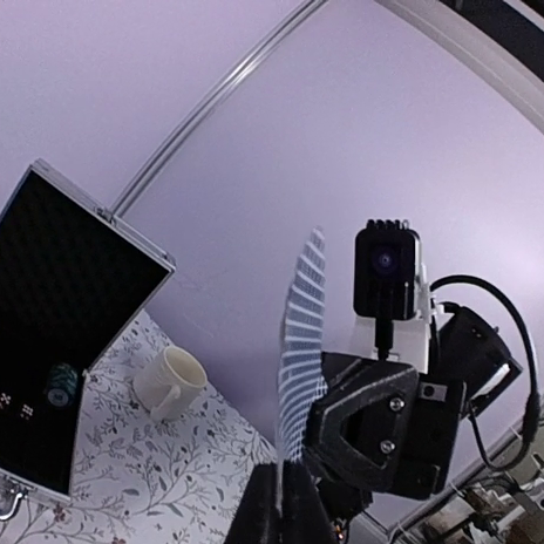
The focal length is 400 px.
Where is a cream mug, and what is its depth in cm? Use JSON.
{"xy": [171, 381], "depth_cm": 57.2}
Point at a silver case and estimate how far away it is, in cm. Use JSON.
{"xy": [36, 293], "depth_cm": 43.1}
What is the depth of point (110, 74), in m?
0.618
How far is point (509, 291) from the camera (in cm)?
74.7
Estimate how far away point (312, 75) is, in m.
0.852
